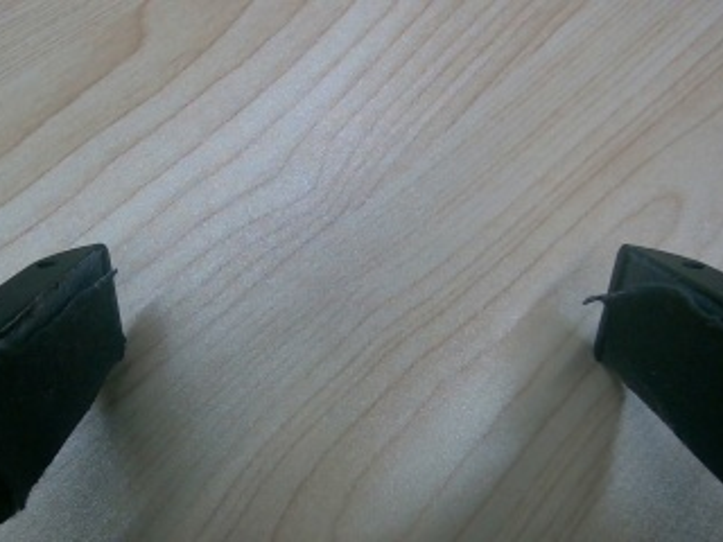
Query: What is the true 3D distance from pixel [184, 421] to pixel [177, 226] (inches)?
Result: 1.7
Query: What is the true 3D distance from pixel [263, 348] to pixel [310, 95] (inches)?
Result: 2.6
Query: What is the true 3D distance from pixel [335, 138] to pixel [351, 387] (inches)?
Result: 2.3
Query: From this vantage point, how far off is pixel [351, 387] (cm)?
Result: 9.5
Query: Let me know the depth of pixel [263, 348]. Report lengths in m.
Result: 0.097
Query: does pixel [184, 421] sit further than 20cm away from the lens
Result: nope
